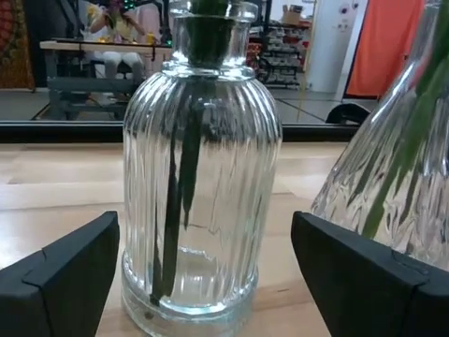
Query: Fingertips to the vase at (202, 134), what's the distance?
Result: It measures 34 mm.
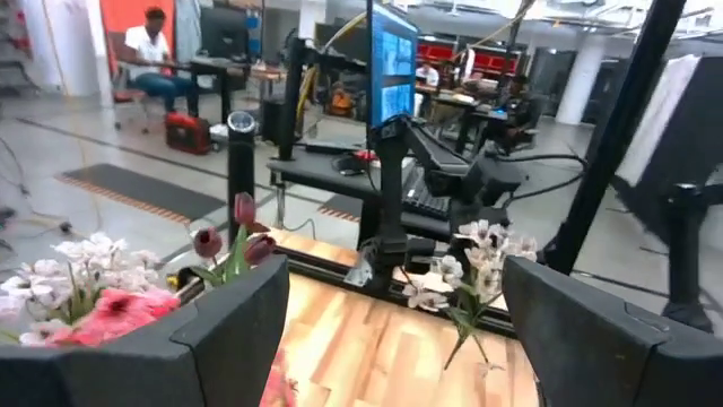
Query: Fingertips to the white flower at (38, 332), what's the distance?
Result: It measures 424 mm.
